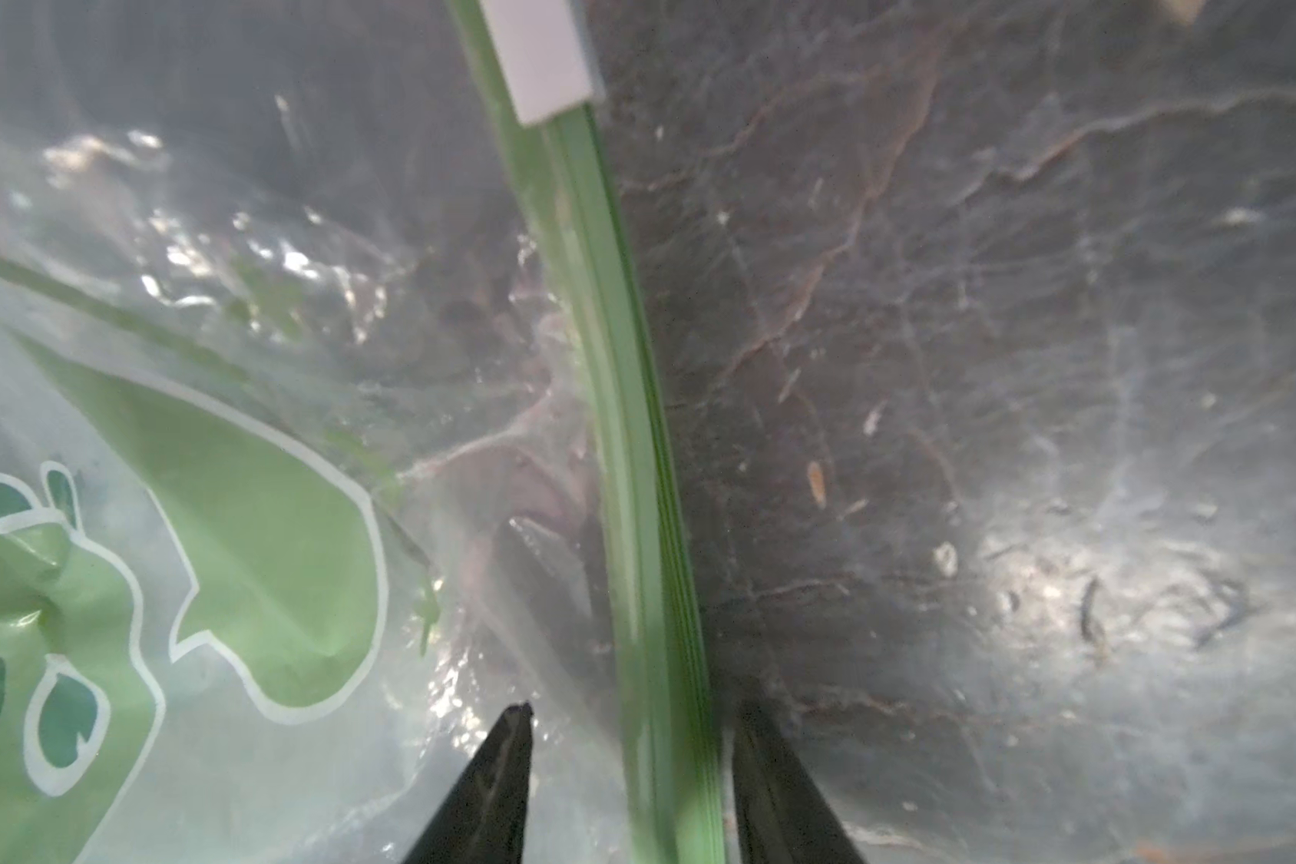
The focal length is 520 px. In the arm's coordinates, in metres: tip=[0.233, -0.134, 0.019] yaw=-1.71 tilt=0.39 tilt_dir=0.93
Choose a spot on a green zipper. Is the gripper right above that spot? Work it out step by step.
Green zipper: at (685, 855)
Where the gripper would land: (628, 738)
Offset right in the picture ≈ 0.013 m
Offset up in the picture ≈ -0.012 m
Picture right, in the arm's axes = (cos(yaw), sin(yaw)) = (cos(-1.71), sin(-1.71)) = (-0.139, -0.990)
Picture up, in the arm's axes = (-sin(yaw), cos(yaw)) = (0.990, -0.139)
Move = offset right × picture right + offset up × picture up = 0.013 × (-0.139, -0.990) + (-0.012) × (0.990, -0.139) = (-0.014, -0.011) m
New position = tip + move = (0.233, -0.134) + (-0.014, -0.011) = (0.219, -0.145) m
Distance to move = √((-0.014)² + (-0.011)²) = 0.018 m
Lined up (within 0.02 m)? 0.018 < 0.02, so yes
